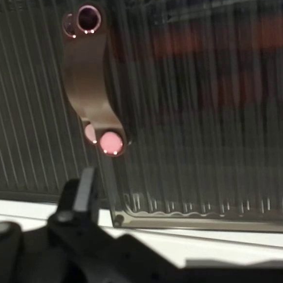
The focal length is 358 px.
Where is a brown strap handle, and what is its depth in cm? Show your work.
Pixel: (86, 79)
Endpoints: (77, 7), (101, 151)
Size in pixels = sqrt((101 - 77)**2 + (151 - 7)**2) = 146 px
Actual size ~ 10.1 cm
Depth = focal length * actual size / size in pixels = 358 * 10.1 / 146 = 24.8 cm
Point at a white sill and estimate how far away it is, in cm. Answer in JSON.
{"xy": [10, 209], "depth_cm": 33.4}
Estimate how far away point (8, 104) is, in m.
0.298
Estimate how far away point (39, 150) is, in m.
0.301
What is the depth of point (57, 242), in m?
0.108
